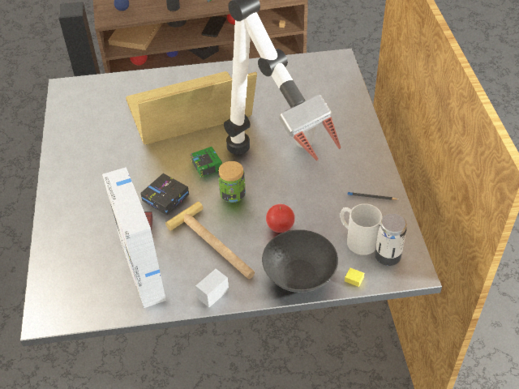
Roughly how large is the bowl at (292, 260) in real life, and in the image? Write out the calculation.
Actual size ≈ 18.8 cm
Edges: (262, 260), (337, 260)
Size in the image = 337 - 262 = 75 px
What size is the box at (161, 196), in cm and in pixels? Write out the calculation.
Actual size ≈ 10.0 cm
Edges: (151, 206), (177, 181)
Size in the image = sqrt((177 - 151)^2 + (206 - 181)^2) = 36 px
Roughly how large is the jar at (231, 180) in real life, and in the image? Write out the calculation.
Actual size ≈ 11.3 cm
Edges: (230, 161), (233, 201)
Size in the image = sqrt((233 - 230)^2 + (201 - 161)^2) = 40 px
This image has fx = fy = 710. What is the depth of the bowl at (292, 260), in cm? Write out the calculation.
Depth = focal length * actual size / size in the image = 710 * 18.8 / 75 = 178.0 cm
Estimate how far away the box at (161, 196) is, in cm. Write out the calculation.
Depth = focal length * actual size / size in the image = 710 * 10.0 / 36 = 197.2 cm
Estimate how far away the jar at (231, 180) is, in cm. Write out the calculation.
Depth = focal length * actual size / size in the image = 710 * 11.3 / 40 = 200.6 cm
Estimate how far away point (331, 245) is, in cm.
177.9
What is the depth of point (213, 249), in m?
1.85
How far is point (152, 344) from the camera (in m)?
2.69
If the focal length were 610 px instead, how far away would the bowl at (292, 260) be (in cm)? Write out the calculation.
Depth = focal length * actual size / size in the image = 610 * 18.8 / 75 = 152.9 cm
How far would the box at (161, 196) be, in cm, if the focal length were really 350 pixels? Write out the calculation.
Depth = focal length * actual size / size in the image = 350 * 10.0 / 36 = 97.2 cm
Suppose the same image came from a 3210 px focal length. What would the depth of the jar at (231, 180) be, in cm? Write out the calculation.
Depth = focal length * actual size / size in the image = 3210 * 11.3 / 40 = 906.8 cm
